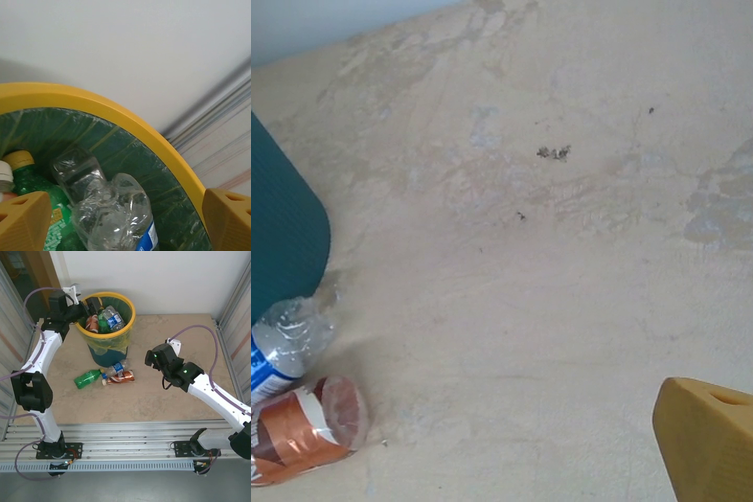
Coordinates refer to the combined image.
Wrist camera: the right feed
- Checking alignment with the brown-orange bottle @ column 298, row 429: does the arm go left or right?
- Left.
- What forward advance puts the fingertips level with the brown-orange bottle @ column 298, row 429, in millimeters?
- About 118 mm.
